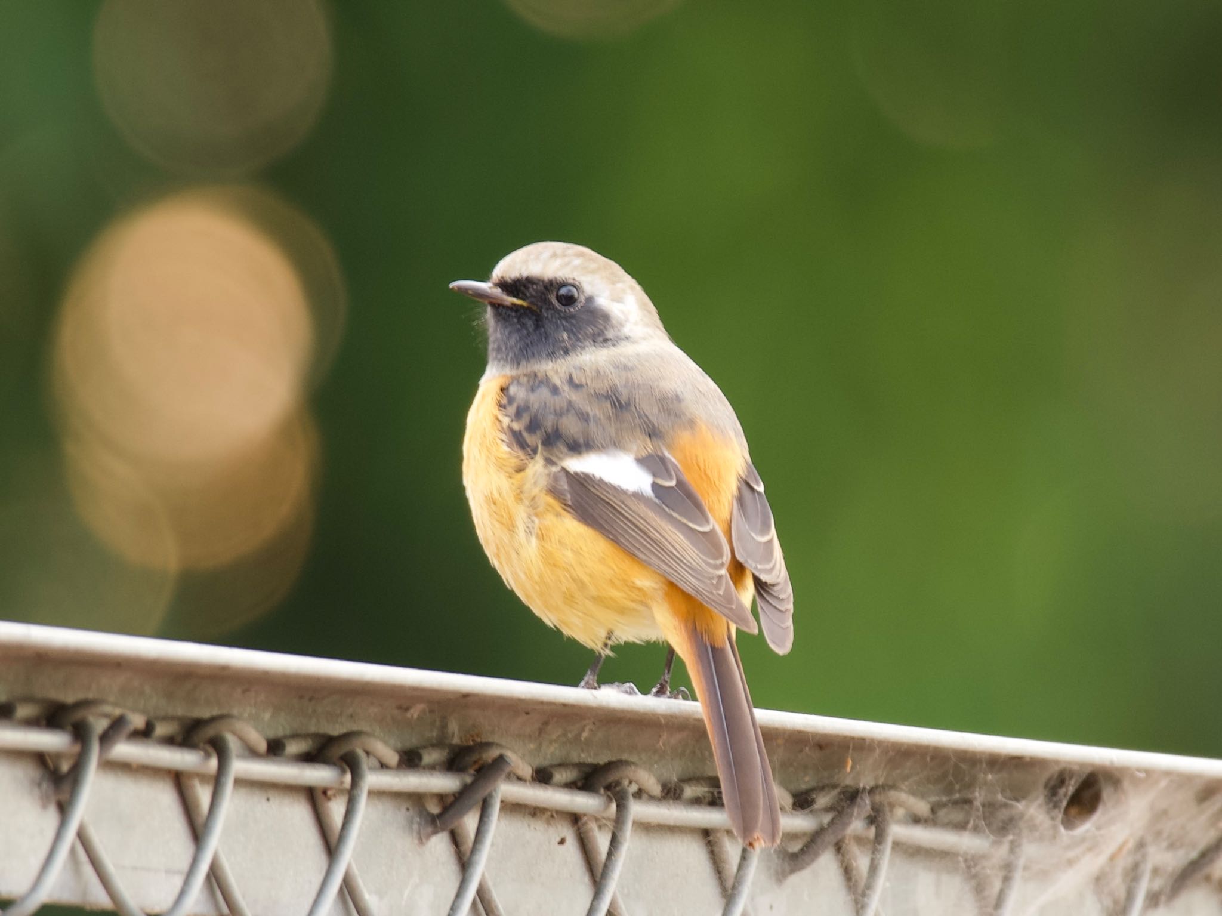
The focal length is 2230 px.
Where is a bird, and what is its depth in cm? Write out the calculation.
Pixel: (626, 496)
Endpoints: (514, 252), (777, 838)
Span in the image = √((777 − 514)² + (838 − 252)²) = 642 px
Actual span ≈ 13.0 cm
Depth = focal length × actual span / span in the image = 2230 × 13.0 / 642 = 45.2 cm
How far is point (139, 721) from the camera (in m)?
0.263
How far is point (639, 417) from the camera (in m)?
0.463
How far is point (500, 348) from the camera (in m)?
0.517
